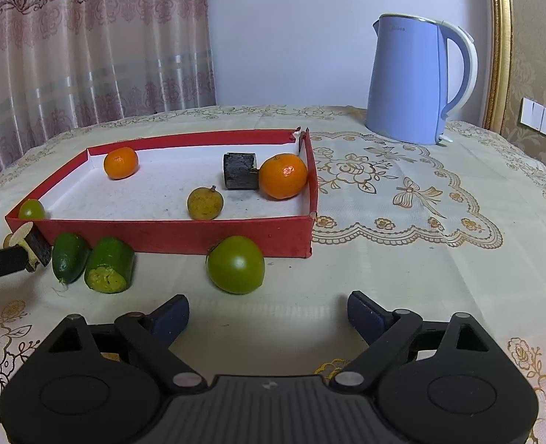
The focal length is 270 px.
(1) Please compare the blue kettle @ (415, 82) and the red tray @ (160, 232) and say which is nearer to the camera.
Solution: the red tray
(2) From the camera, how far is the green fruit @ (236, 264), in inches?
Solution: 6.1 in
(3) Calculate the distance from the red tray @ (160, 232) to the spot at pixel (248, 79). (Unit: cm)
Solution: 121.4 cm
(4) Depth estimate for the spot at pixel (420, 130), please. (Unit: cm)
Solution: 41.4 cm
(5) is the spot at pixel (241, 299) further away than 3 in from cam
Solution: yep
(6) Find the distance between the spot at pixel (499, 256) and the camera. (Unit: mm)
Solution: 186 mm
